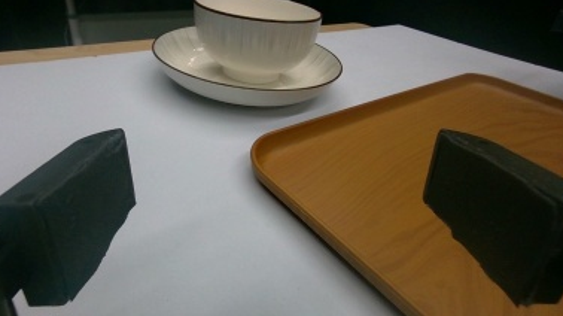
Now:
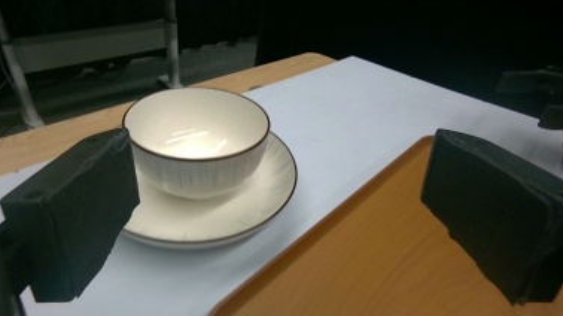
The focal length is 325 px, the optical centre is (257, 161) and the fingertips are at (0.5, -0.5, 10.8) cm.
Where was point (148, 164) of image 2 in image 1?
[214, 25]
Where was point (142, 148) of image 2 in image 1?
[207, 8]
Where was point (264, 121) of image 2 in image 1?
[315, 12]
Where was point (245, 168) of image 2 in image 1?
[298, 42]
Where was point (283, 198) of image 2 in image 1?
[329, 79]
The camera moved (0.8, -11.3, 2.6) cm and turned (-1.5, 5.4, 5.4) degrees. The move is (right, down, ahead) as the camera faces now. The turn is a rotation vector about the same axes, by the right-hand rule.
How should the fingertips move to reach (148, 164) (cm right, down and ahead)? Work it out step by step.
Same point in image 1: (214, 25)
Lens distortion: small
Corrected for the turn = (214, 25) rotated by (1.5, -5.4, -5.4) degrees = (168, 18)
Disparity in y = 18 - 164 = -146 px
Pixels from centre = 18 - 161 = -143 px
Depth = (focal length * move down - pixels from centre * move ahead) / disparity = (325 * (-11.3) - (-143) * 2.6) / (-146) = (-3672.5 - (-371.8)) / (-146) = -3300.7 / (-146) = 22.6 cm
Right of the camera = (x - centre x) * depth / focal length = (148 - 257) * 22.6 / 325 = -7.6 cm
Down from the camera = (y - centre y) * depth / focal length = (164 - 161) * 22.6 / 325 = 0.2 cm
Offset = (right, down, depth) - fingertips = (-7.6, 0.2, 22.6) - (0.5, -0.5, 10.8) = (-8.1, 0.7, 11.8) cm
If I closed now, would that point be between the fingertips? no
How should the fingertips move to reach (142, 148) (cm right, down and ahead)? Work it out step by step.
Same point in image 1: (207, 8)
Lens distortion: small
Corrected for the turn = (207, 8) rotated by (1.5, -5.4, -5.4) degrees = (159, 1)
Disparity in y = 1 - 148 = -147 px
Pixels from centre = 1 - 161 = -160 px
Depth = (focal length * move down - pixels from centre * move ahead) / disparity = (325 * (-11.3) - (-160) * 2.6) / (-147) = (-3672.5 - (-416)) / (-147) = -3256.5 / (-147) = 22.2 cm
Right of the camera = (x - centre x) * depth / focal length = (142 - 257) * 22.2 / 325 = -7.9 cm
Down from the camera = (y - centre y) * depth / focal length = (148 - 161) * 22.2 / 325 = -0.9 cm
Offset = (right, down, depth) - fingertips = (-7.9, -0.9, 22.2) - (0.5, -0.5, 10.8) = (-8.4, -0.4, 11.4) cm
If I closed now, would that point be between the fingertips? no
